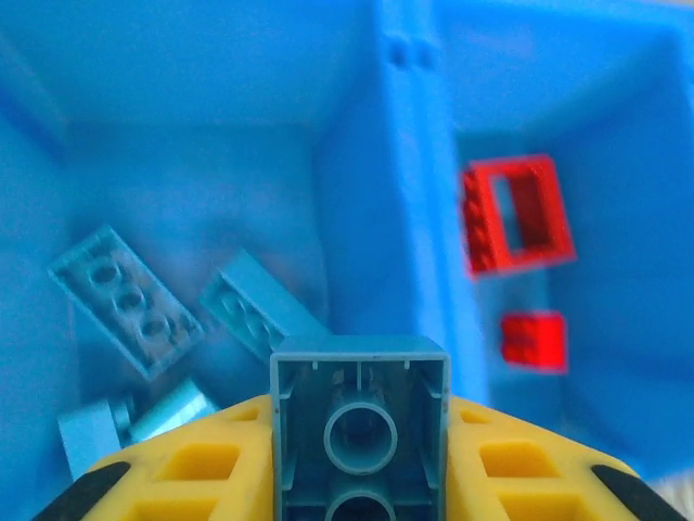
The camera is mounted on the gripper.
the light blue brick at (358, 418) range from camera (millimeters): 79
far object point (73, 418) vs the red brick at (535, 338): red brick at (535, 338)
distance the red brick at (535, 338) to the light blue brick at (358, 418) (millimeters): 200
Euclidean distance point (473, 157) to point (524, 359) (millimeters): 132
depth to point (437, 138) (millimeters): 149
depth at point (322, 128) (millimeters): 228
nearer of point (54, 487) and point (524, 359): point (54, 487)
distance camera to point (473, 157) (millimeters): 279
